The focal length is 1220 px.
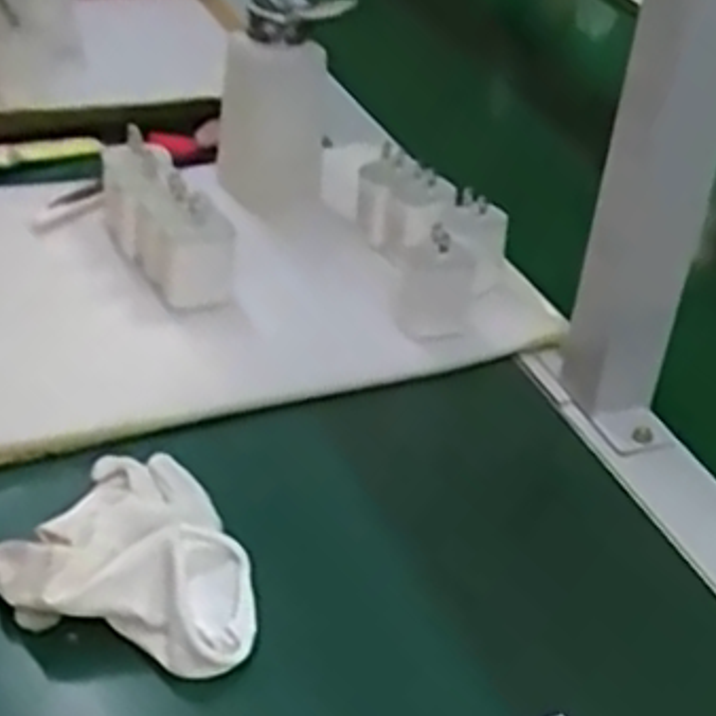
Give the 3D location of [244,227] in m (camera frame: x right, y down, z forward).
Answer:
(-0.064, -0.073, 0.705)

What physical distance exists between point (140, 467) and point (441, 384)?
200mm

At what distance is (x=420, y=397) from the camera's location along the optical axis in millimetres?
708

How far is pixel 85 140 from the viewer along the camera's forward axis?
2.865 feet

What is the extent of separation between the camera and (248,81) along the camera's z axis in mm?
795

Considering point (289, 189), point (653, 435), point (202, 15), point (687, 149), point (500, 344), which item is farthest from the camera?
point (202, 15)

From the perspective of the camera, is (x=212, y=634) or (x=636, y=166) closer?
(x=212, y=634)

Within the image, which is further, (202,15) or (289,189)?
(202,15)

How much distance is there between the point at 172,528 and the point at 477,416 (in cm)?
24.5

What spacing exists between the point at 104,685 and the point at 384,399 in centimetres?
24.9

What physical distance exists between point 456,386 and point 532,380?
0.04m

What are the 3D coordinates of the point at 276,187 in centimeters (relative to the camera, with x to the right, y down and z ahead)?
(-5.4, -11.3, 83.0)

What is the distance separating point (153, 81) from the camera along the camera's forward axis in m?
1.06

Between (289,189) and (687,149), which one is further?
(289,189)

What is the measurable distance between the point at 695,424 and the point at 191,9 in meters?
0.58

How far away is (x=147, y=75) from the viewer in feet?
3.44

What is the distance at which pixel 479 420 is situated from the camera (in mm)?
717

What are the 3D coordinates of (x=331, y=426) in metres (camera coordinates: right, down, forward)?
(-0.015, 0.039, 0.688)

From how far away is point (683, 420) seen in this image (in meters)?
0.91

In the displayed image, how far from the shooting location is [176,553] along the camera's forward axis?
52.1cm

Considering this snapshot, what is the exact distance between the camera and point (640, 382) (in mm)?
667

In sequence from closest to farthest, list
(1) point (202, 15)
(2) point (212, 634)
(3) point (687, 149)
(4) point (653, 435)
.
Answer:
(2) point (212, 634), (3) point (687, 149), (4) point (653, 435), (1) point (202, 15)
